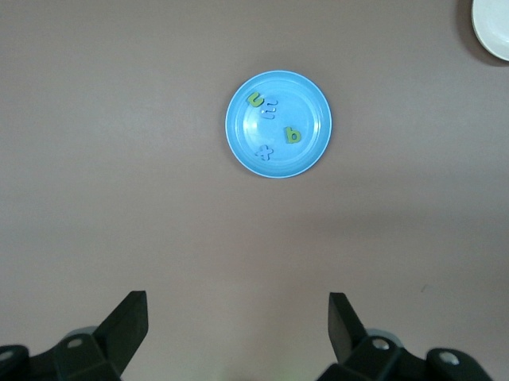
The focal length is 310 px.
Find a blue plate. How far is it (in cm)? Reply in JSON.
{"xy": [278, 114], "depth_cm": 59.7}
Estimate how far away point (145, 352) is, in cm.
69.0
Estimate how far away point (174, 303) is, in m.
0.669
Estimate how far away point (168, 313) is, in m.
0.673
